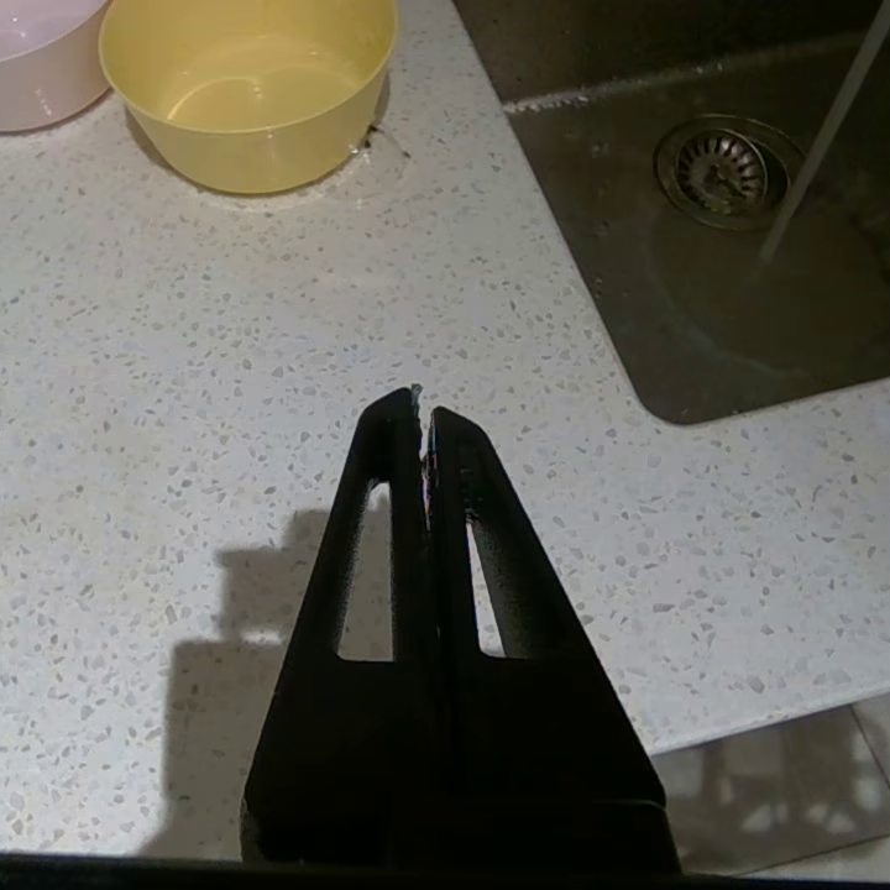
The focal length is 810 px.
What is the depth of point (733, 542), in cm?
27.4
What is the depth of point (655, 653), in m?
0.259
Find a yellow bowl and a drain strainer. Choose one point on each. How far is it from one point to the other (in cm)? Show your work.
Yellow bowl: at (244, 76), depth ≈ 37.7 cm
Drain strainer: at (727, 158), depth ≈ 65.6 cm
Offset across the image ≈ 36.9 cm
Depth offset = 65.6 - 37.7 = 27.9 cm
Straight-line distance = √(offset across the image² + depth offset²) = √(36.9² + 27.9²) = 46.3 cm
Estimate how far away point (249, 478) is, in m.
0.296
